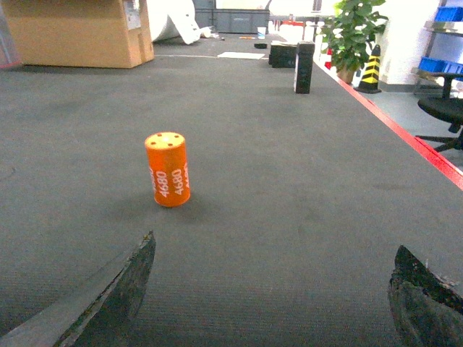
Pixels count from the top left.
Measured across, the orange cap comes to four centimetres.
